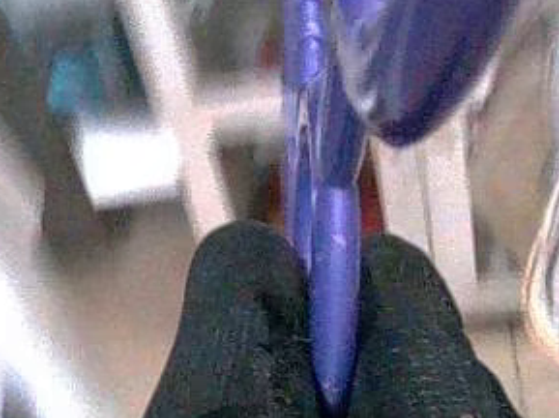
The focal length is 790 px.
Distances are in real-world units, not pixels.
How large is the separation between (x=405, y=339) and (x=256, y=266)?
17 mm

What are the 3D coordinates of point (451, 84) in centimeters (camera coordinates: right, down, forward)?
(1.4, -1.0, 6.5)

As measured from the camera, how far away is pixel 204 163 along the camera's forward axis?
3.560 ft

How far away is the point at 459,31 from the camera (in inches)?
2.47

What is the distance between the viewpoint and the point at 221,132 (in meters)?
1.051

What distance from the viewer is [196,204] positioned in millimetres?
1124

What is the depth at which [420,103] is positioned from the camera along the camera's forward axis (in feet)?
0.212

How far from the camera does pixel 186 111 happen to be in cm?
105.0

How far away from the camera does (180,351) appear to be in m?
0.072

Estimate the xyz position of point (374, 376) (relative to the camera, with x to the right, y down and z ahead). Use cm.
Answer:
(0.8, 1.5, 7.0)

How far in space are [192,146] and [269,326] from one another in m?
1.010

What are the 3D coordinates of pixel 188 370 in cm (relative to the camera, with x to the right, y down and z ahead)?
(-0.8, 1.4, 6.9)

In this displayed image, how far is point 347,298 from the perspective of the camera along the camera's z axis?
0.248 ft

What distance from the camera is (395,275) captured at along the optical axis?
0.081 metres
